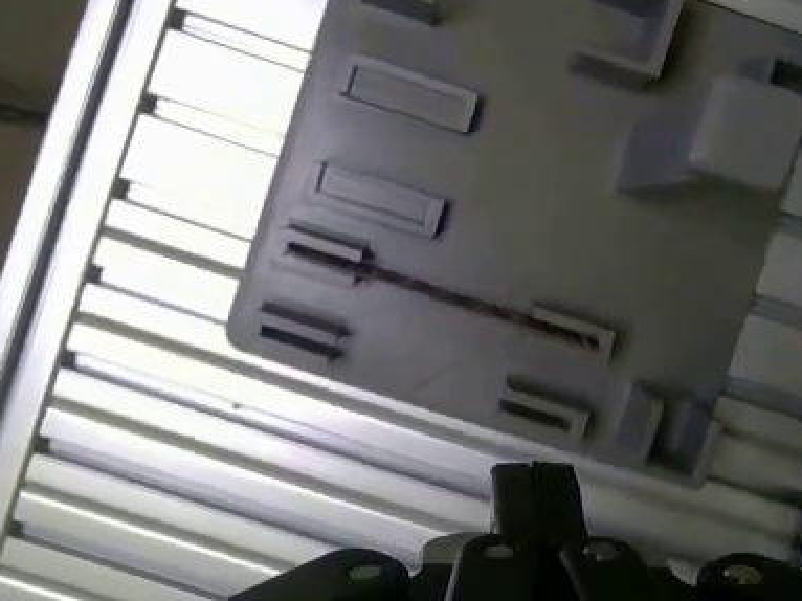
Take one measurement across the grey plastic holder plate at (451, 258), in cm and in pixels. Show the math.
True span ~ 21.4 cm
Edge pixels: (297, 116), (761, 259)
Apparent span = sqrt((761 - 297)**2 + (259 - 116)**2) = 486 px
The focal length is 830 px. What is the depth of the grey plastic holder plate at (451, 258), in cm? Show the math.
Depth = focal length * true span / apparent span = 830 * 21.4 / 486 = 36.5 cm
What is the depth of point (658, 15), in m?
0.336
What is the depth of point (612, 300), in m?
0.364
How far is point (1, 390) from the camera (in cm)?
36.3
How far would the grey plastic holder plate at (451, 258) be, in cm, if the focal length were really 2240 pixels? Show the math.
Depth = focal length * true span / apparent span = 2240 * 21.4 / 486 = 98.6 cm
